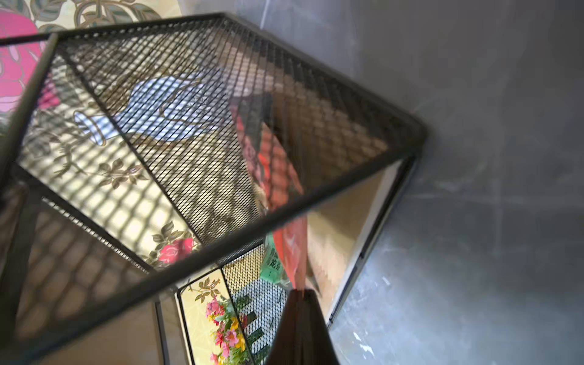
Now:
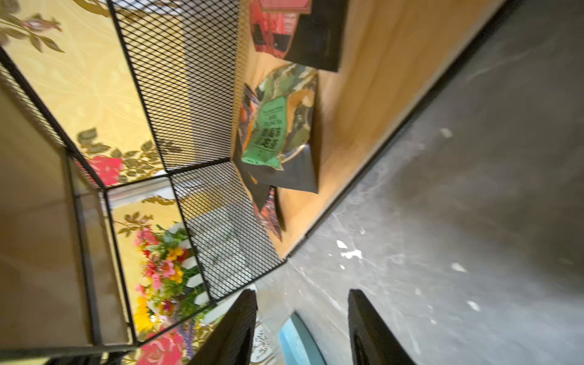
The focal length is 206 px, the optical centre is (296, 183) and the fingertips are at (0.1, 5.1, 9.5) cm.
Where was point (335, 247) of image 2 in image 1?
[353, 336]
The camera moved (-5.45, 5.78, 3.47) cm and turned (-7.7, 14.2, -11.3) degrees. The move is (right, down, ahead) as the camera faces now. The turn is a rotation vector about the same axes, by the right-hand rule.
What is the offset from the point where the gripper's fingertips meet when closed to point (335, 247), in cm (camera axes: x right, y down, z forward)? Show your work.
Match in image 1: (353, 336)
Lens distortion: small
Corrected for the turn = (353, 336) rotated by (7.7, -14.2, 11.3) degrees = (273, 297)
Parallax in x = 273 − 335 = -62 px
Pixels from centre = 273 − 296 = -23 px
Depth = (focal length × move right − pixels from centre × move ahead) ÷ parallax = (206 × (-5.45) − (-23) × 3.47) ÷ (-62) = (-1122.7 − (-79.81)) ÷ (-62) = -1042.89 ÷ (-62) = 16.8 cm
Right of the camera ≈ 3.1 cm
Down from the camera ≈ 4.9 cm
From the fingertips = (right, down, depth) − fingertips = (3.1, 4.9, 16.8) − (0.1, 5.1, 9.5) = (3.0, -0.2, 7.3) cm
Between the fingers? no
